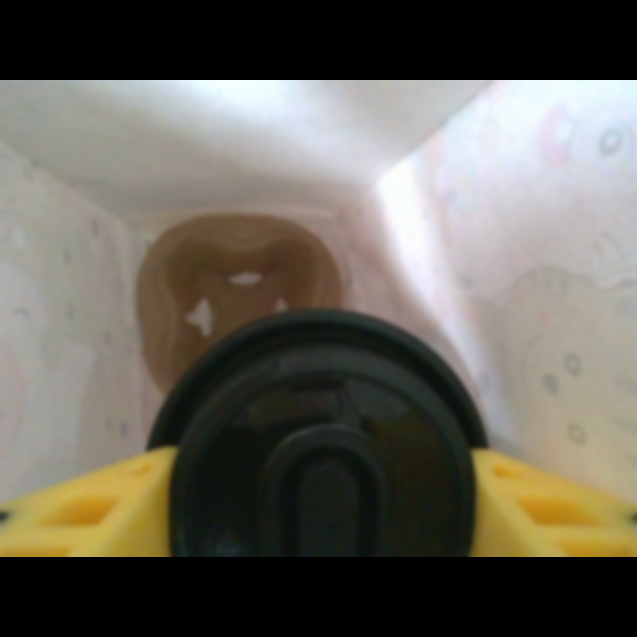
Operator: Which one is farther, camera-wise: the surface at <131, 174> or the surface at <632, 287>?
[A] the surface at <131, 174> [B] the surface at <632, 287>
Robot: A
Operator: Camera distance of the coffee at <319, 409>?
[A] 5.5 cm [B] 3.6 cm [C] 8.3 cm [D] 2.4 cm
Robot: C
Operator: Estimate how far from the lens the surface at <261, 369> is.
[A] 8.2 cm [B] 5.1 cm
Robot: A
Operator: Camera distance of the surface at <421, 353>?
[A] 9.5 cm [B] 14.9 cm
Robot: A
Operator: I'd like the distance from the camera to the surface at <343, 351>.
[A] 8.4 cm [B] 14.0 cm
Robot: A
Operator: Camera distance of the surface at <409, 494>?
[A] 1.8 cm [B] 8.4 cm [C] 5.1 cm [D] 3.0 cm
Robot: B
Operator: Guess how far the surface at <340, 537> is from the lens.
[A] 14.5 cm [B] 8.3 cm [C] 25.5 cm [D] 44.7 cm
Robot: B
